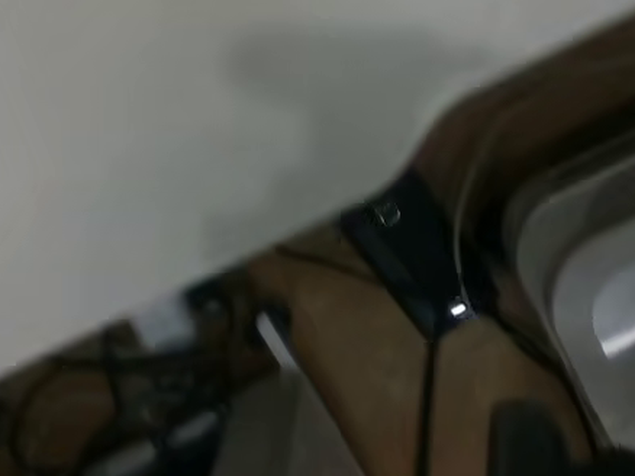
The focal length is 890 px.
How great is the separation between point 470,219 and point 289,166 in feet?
2.67

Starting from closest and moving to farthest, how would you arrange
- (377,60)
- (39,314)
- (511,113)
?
(377,60), (39,314), (511,113)

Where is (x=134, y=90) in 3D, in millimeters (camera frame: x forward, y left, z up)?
(430, 87, 70)

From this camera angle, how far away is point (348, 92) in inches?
16.79

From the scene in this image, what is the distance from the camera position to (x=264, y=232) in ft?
1.46

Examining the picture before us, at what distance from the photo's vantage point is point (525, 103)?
1.18m

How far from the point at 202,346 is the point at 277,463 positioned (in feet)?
1.11

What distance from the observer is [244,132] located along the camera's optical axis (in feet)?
1.42

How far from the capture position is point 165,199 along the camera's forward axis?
0.44m

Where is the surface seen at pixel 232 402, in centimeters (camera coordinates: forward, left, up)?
(132.9, 12.7, -24.7)

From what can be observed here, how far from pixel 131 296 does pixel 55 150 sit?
81mm

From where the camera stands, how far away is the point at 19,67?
43.0cm

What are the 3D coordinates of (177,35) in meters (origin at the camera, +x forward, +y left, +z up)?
(0.424, 0.065, 0.095)

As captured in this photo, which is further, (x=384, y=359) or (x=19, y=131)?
(x=384, y=359)

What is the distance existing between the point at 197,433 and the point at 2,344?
2.923 ft

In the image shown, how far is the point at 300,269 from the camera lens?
1.28 meters

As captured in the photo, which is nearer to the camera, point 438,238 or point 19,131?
point 19,131

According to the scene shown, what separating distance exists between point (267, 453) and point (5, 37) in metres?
0.73

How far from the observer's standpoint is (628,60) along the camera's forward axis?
3.815ft

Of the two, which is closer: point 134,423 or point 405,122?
point 405,122

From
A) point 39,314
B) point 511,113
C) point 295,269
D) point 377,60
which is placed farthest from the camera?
point 295,269

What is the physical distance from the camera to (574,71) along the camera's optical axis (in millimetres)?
1169

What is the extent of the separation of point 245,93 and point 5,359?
0.612ft
